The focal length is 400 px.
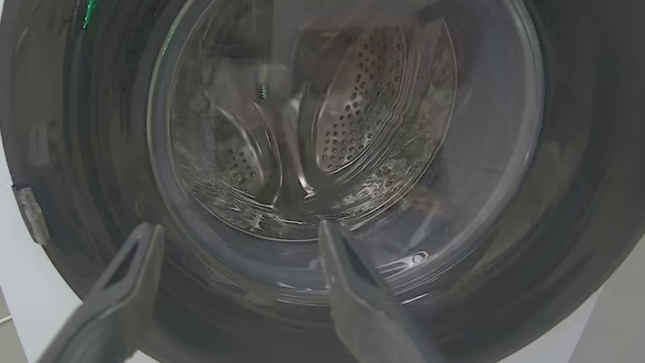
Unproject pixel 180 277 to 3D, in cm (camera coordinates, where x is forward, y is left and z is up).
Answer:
(33.3, 12.4, -8.5)

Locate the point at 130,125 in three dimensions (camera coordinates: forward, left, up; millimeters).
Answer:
(286, 145, 44)

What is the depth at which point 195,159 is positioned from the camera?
0.342 meters

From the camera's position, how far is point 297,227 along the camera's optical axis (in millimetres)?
414

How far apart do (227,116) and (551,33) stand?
24.8cm

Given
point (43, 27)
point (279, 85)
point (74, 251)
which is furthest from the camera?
point (279, 85)

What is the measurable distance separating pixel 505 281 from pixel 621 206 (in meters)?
0.106

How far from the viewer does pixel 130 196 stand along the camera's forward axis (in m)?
0.300

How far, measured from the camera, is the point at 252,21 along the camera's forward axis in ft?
1.029

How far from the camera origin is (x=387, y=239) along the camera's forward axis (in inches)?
16.66

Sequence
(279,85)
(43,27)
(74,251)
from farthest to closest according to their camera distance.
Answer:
1. (279,85)
2. (74,251)
3. (43,27)

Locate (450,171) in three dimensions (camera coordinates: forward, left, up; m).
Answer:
(0.412, -0.120, 0.009)

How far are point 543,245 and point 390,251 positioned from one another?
0.420 ft

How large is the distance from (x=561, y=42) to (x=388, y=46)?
0.122m

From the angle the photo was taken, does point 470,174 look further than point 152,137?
Yes

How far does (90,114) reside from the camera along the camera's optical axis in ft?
0.866

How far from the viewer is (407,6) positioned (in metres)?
0.338

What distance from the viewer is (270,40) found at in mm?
328

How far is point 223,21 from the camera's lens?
302mm

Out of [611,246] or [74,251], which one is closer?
[74,251]

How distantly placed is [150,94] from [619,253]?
15.92 inches

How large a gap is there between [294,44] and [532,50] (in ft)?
0.583

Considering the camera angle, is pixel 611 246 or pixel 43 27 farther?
pixel 611 246
